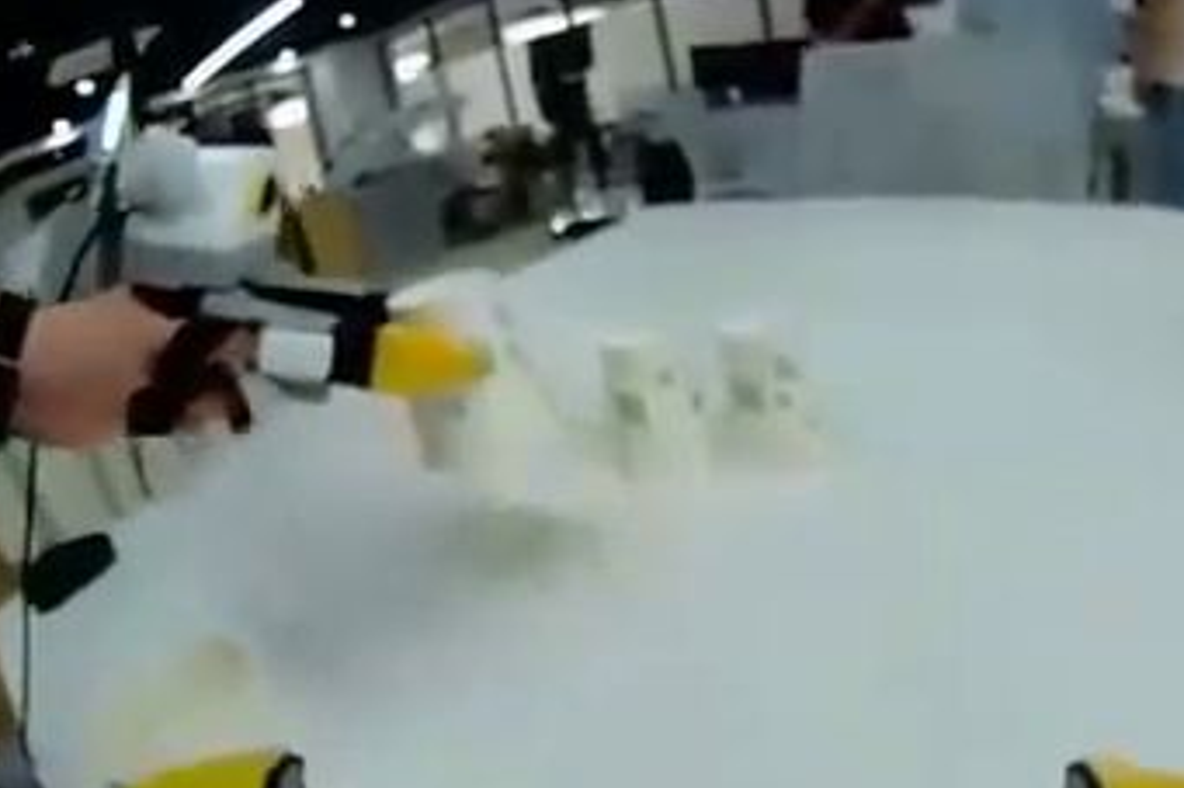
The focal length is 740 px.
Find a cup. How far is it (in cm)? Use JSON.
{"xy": [657, 432], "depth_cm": 44.8}
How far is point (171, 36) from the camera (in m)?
4.20
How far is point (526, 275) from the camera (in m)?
1.03
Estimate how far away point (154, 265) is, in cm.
26.7
